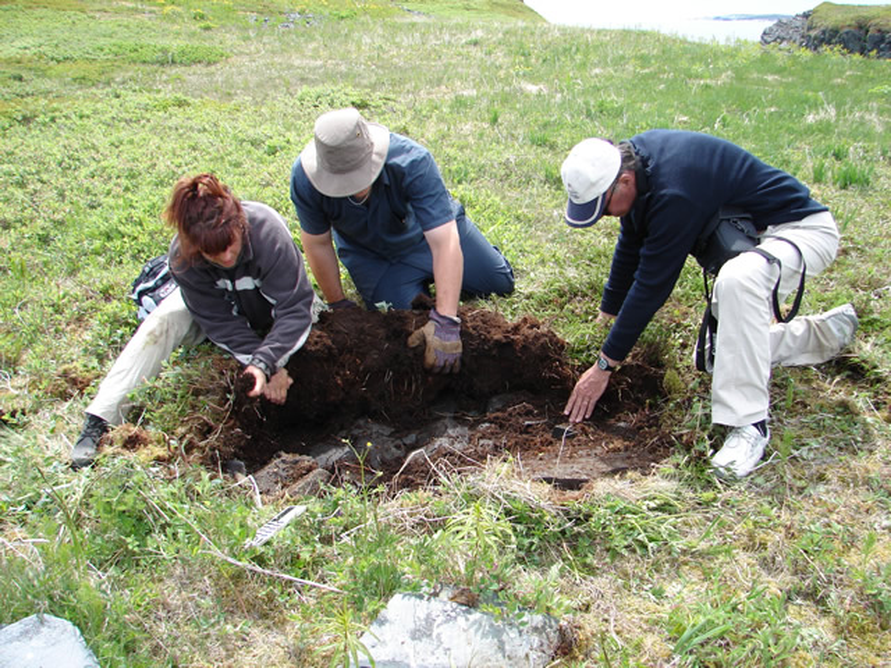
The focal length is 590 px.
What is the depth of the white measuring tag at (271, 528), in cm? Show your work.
Edges: (246, 547), (301, 504)
True size ≈ 26.4 cm
Size in pixels = √((301 - 246)² + (547 - 504)²) = 70 px
Distance from the camera = focal length × true size / size in pixels = 590 × 26.4 / 70 = 222.5 cm
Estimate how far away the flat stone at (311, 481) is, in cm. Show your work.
Edges: (290, 497), (328, 471)
True size ≈ 20.7 cm
Size in pixels = √((328 - 290)² + (497 - 471)²) = 46 px
Distance from the camera = focal length × true size / size in pixels = 590 × 20.7 / 46 = 265.5 cm
